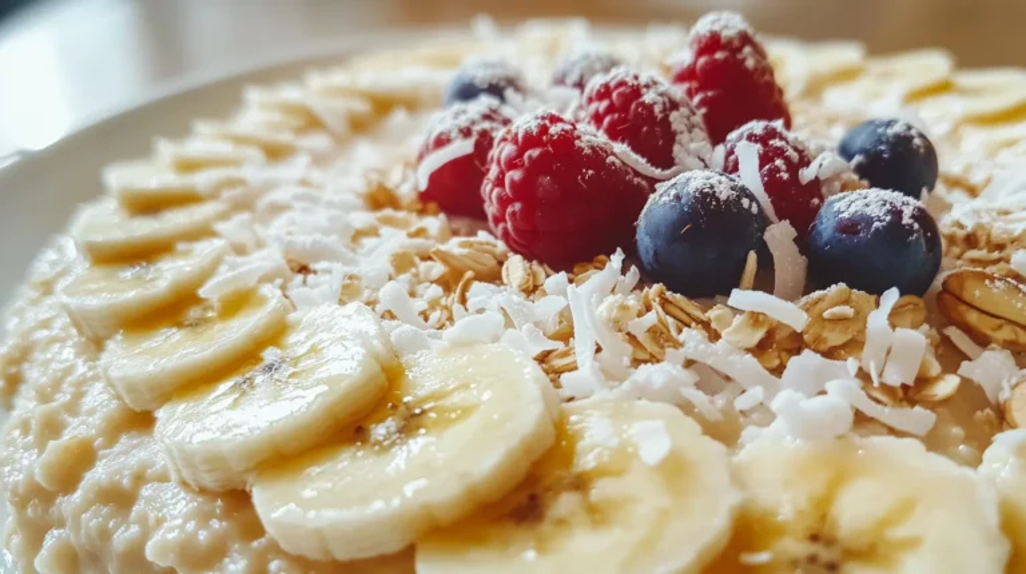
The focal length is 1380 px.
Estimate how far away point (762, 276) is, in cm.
16.8
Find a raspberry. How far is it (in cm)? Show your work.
Pixel: (560, 191)
Edges: (490, 155), (633, 231)
Span in the image = sqrt((633 - 490)^2 + (231 - 155)^2) = 162 px
Physical span: about 2.0 cm
Depth = focal length * physical span / span in the image = 1380 * 2.0 / 162 = 17.0 cm
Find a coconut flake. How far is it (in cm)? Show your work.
Pixel: (881, 411)
Edges: (827, 385), (931, 427)
Span in the image = sqrt((931 - 827)^2 + (427 - 385)^2) = 112 px
Physical span: about 1.2 cm
Depth = focal length * physical span / span in the image = 1380 * 1.2 / 112 = 14.8 cm
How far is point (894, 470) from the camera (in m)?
0.14
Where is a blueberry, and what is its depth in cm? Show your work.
Pixel: (874, 243)
Edges: (808, 236), (939, 248)
Span in the image = sqrt((939 - 808)^2 + (248 - 236)^2) = 132 px
Physical span: about 1.5 cm
Depth = focal length * physical span / span in the image = 1380 * 1.5 / 132 = 15.7 cm
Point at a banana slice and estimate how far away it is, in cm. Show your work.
Pixel: (413, 457)
Edges: (274, 537), (547, 379)
Span in the image = sqrt((547 - 274)^2 + (537 - 379)^2) = 315 px
Physical span: about 3.3 cm
Depth = focal length * physical span / span in the image = 1380 * 3.3 / 315 = 14.5 cm
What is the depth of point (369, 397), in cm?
15.2
